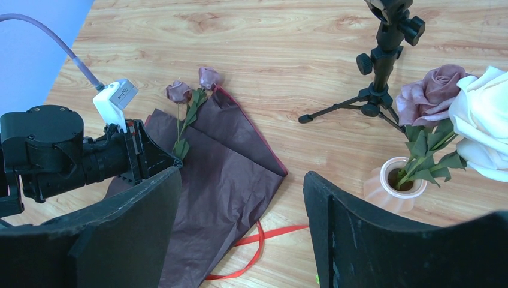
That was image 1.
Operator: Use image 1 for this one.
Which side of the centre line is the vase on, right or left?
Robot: right
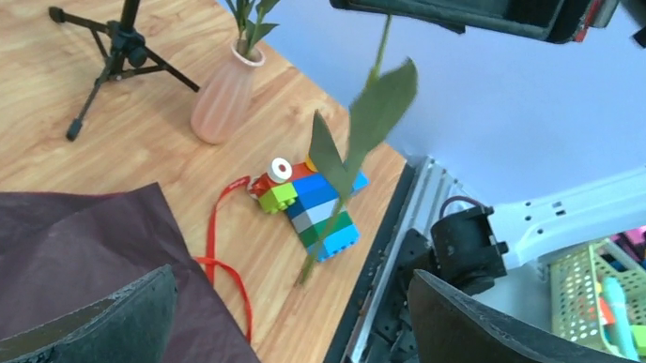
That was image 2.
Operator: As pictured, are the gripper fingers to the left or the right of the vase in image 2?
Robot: right
